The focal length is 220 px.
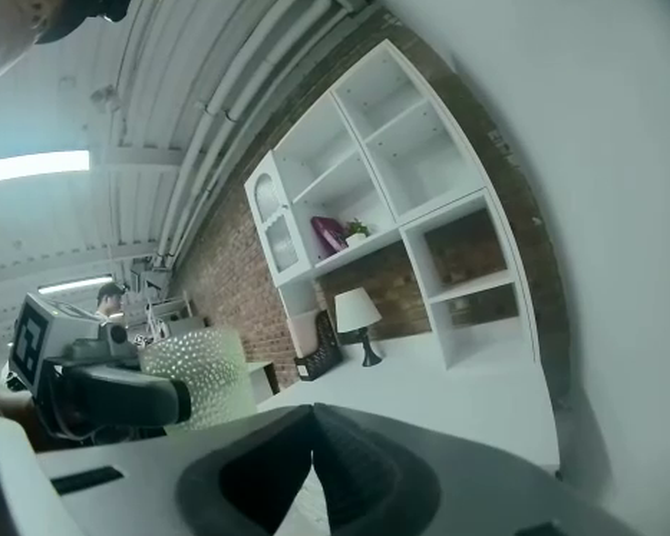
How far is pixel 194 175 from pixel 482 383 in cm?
252.2

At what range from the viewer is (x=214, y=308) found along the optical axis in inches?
96.80

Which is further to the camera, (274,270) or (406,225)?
(274,270)

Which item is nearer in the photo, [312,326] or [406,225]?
[406,225]

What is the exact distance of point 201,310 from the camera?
9.191ft

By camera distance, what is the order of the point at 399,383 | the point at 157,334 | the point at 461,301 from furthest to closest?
the point at 157,334 > the point at 461,301 > the point at 399,383

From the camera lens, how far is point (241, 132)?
4.797 ft

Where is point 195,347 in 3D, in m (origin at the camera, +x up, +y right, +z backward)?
(-0.046, -0.083, -0.108)

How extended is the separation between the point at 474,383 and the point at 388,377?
323mm

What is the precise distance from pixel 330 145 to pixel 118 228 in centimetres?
303.6

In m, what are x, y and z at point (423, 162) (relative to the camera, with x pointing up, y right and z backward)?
(0.431, 0.360, -0.833)

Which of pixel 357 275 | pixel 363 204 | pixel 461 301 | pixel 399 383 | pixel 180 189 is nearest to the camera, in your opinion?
pixel 399 383

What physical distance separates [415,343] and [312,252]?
613 millimetres

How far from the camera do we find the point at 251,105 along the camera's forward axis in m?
1.33

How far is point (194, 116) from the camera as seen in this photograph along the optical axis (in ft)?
4.79

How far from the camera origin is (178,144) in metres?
1.63

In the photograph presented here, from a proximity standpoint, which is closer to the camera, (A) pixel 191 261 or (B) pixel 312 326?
(B) pixel 312 326

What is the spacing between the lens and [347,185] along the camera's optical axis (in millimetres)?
1002

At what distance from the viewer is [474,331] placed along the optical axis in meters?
0.75

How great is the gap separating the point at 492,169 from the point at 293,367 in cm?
175.3

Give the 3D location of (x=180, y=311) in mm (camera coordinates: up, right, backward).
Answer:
(-668, -2574, -3033)

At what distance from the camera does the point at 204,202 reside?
205.4 cm

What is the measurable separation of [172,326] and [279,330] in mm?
1817
